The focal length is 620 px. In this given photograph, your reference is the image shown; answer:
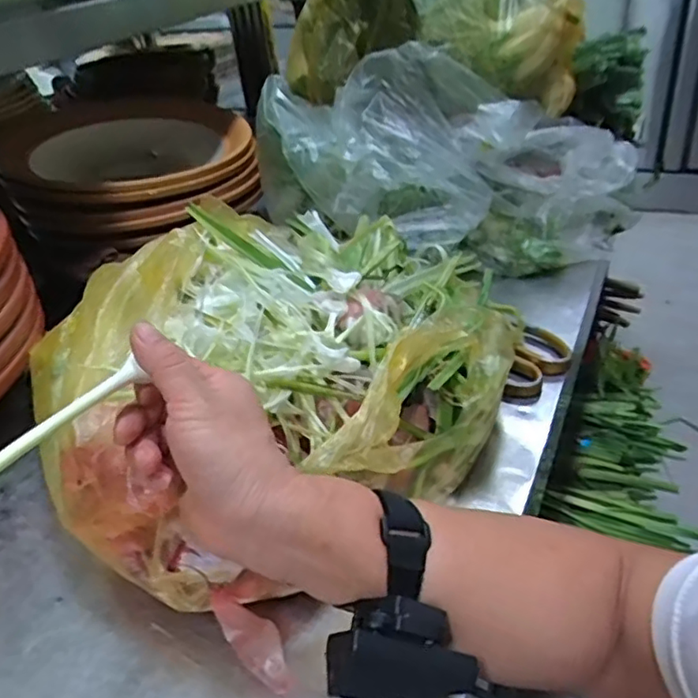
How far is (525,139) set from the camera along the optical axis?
0.679 meters

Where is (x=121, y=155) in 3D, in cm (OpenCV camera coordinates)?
(-34.6, -29.4, 94.6)

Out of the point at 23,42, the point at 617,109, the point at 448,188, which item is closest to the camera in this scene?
the point at 448,188

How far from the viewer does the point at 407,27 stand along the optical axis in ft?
2.340

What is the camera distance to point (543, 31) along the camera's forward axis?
755mm

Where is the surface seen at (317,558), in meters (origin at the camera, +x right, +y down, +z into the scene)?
(-0.016, 0.105, 0.310)

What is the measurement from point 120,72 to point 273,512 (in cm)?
106.2

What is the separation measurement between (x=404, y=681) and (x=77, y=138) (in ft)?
2.897

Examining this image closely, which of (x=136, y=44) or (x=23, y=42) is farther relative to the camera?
(x=136, y=44)

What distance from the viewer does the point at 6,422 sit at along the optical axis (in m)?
0.583

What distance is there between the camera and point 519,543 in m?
0.347

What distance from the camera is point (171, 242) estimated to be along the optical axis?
50.4 cm

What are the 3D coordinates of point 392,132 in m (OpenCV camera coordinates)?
(0.047, -0.235, 0.673)

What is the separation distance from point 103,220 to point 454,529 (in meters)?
0.599

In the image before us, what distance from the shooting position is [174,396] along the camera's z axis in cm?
31.4

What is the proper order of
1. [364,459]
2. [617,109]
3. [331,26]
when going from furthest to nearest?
[617,109] > [331,26] > [364,459]

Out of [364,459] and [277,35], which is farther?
[277,35]

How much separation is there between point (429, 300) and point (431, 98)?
271 mm

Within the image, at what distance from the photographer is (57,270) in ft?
2.397

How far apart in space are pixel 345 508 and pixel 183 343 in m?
0.207

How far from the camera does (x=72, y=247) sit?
760 millimetres

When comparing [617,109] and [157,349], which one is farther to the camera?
[617,109]

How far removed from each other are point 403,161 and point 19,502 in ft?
1.588
